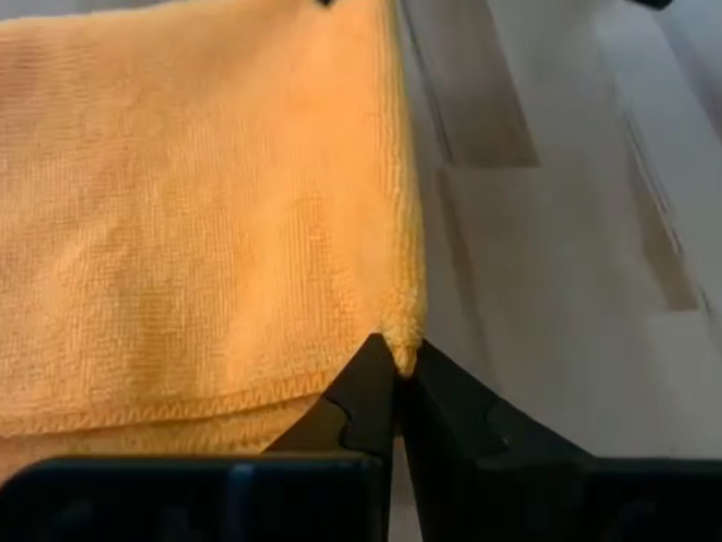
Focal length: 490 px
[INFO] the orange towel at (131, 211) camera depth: 152 millimetres
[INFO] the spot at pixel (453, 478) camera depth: 66 millimetres
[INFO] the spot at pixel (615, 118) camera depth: 207 millimetres
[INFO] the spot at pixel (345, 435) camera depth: 62 millimetres
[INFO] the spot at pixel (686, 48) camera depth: 232 millimetres
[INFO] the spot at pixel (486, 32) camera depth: 222 millimetres
